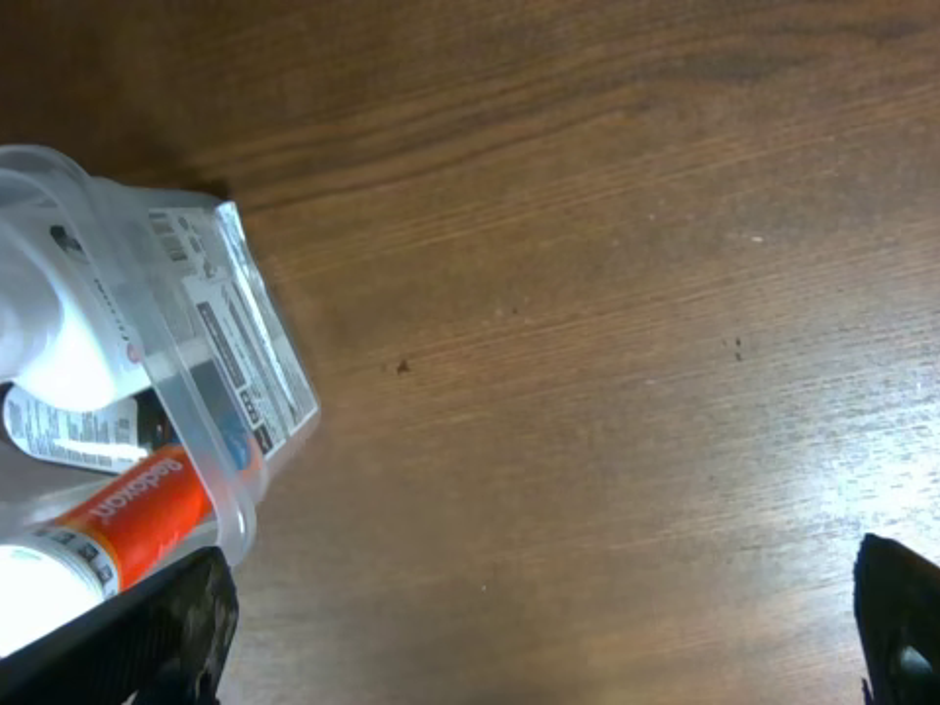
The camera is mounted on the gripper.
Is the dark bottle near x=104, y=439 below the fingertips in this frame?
no
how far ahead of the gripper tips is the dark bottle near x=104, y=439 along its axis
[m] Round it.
0.14
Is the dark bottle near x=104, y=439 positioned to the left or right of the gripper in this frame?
left
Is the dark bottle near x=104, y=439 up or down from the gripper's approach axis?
down
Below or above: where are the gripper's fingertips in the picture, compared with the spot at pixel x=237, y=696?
above
